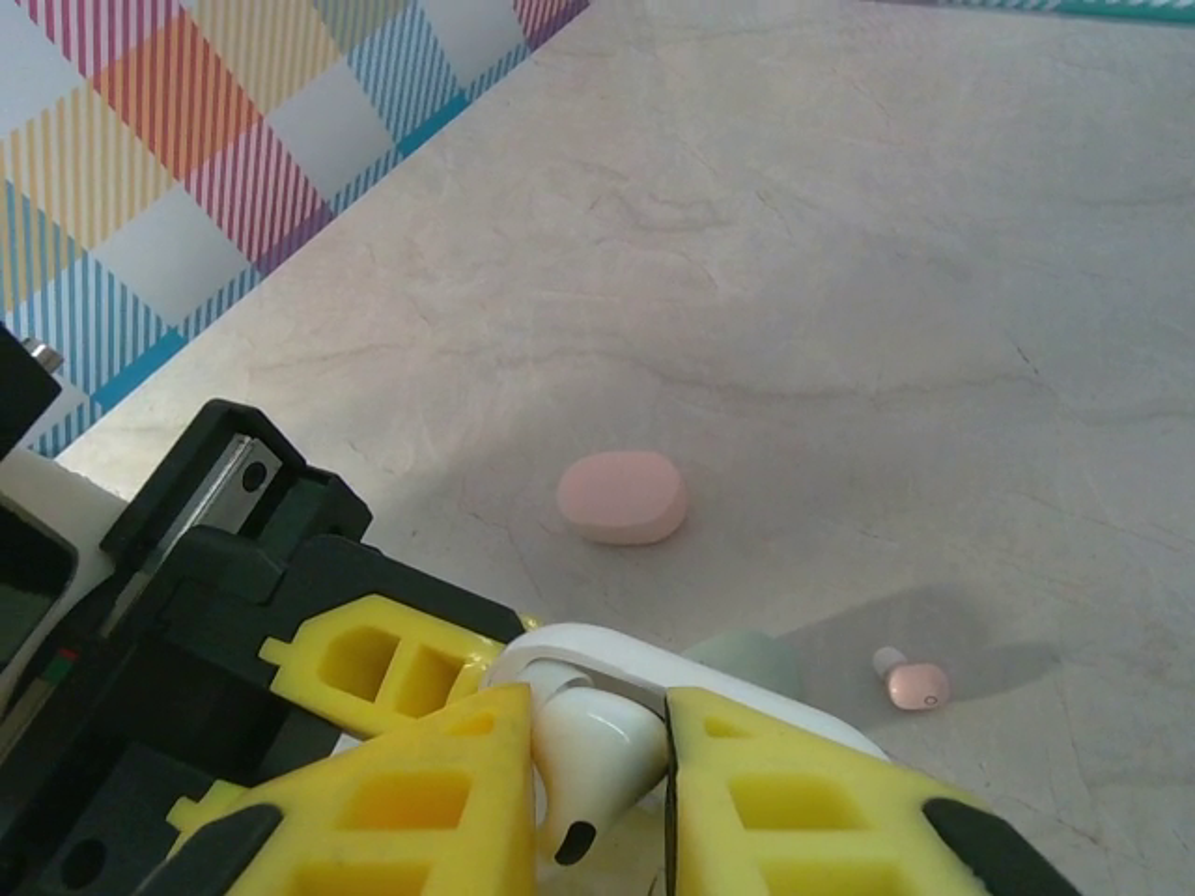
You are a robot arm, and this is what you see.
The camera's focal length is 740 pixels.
- Would you say the pink case at pixel [622, 499] is wider than 100 millimetres?
= no
- Tell me whether the mint green case at pixel [747, 659] needs to go down or up in the image to reach the pink case at pixel [622, 499].
= up
- Does the pink earbud need to move down or up in the image so that it reaches the pink case at pixel [622, 499]?
= up
